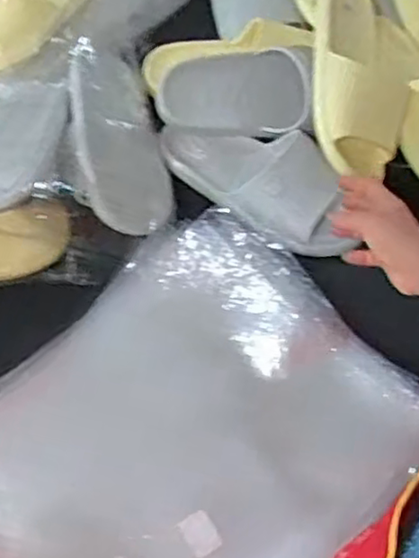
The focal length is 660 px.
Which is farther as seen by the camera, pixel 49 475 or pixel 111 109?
pixel 111 109

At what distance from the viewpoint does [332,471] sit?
0.583m

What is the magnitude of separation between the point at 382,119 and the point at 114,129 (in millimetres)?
293

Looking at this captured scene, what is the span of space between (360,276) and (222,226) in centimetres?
16.3

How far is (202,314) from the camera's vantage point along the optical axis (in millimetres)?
641

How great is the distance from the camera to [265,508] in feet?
1.856

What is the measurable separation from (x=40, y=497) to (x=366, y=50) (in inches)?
24.48

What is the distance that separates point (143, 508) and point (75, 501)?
0.059 m

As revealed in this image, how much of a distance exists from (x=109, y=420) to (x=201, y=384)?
92 millimetres

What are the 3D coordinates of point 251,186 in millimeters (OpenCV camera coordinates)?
(46, -102, 743)

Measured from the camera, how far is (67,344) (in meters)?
0.625

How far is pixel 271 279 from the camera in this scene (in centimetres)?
64.5

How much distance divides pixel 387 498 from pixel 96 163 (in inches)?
16.54

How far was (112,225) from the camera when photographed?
0.681m

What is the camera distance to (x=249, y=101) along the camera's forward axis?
80.8cm

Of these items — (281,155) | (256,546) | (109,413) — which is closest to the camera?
(256,546)

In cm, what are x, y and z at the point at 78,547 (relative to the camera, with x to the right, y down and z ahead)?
(-10.9, 22.5, 54.2)

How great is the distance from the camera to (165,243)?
2.183 ft

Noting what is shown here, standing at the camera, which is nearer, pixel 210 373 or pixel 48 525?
pixel 48 525

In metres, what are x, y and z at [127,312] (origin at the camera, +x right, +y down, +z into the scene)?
(-0.080, 0.033, 0.638)

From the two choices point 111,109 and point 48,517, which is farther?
point 111,109

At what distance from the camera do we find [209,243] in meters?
0.656

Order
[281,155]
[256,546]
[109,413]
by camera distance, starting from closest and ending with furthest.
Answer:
1. [256,546]
2. [109,413]
3. [281,155]
